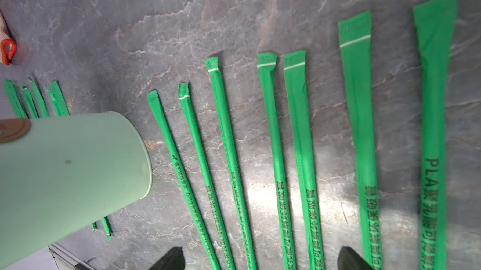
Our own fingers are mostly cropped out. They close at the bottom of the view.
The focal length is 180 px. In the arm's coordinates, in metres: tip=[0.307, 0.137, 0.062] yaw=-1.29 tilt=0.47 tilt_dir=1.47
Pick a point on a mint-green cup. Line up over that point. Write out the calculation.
Mint-green cup: pixel (76, 170)
Going straight down, the gripper lands at: (285, 212)
Error right in the image ≈ -0.165 m
Error up in the image ≈ 0.020 m
Image right, in the arm's axes = (cos(yaw), sin(yaw)) = (cos(-1.29), sin(-1.29)) = (0.277, -0.961)
Image up, in the arm's axes = (-sin(yaw), cos(yaw)) = (0.961, 0.277)
Move = error right × image right + error up × image up = -0.165 × (0.277, -0.961) + 0.020 × (0.961, 0.277) = (-0.026, 0.164) m
New position = tip + move = (0.307, 0.137) + (-0.026, 0.164) = (0.281, 0.301) m
Distance to move = √((-0.026)² + 0.164²) = 0.166 m
Already lined up (within 0.02 m)? 0.166 ≥ 0.02, so no
